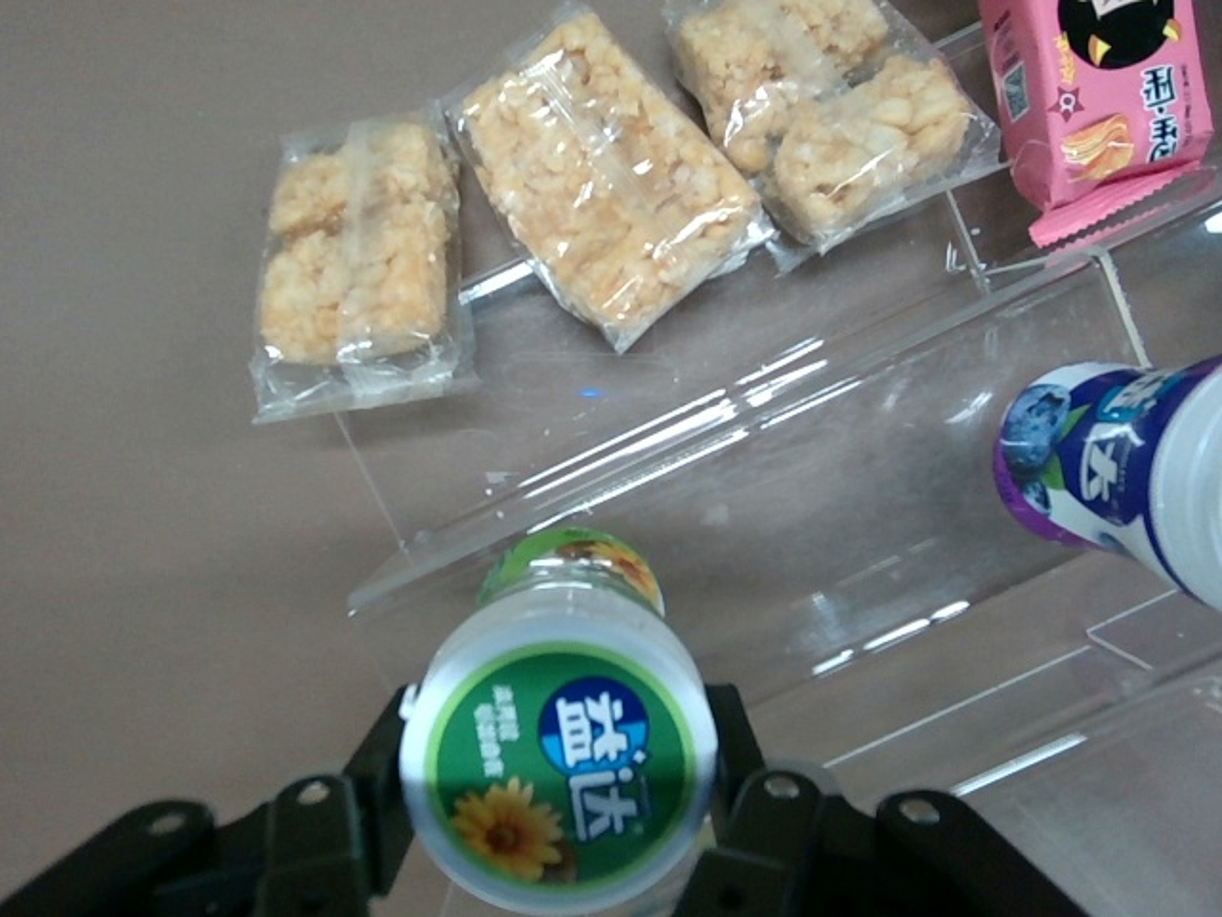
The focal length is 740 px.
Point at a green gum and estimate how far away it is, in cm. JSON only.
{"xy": [558, 763], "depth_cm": 12.1}
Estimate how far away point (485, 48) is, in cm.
28.1
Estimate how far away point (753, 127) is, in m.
0.24
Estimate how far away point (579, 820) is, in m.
0.12
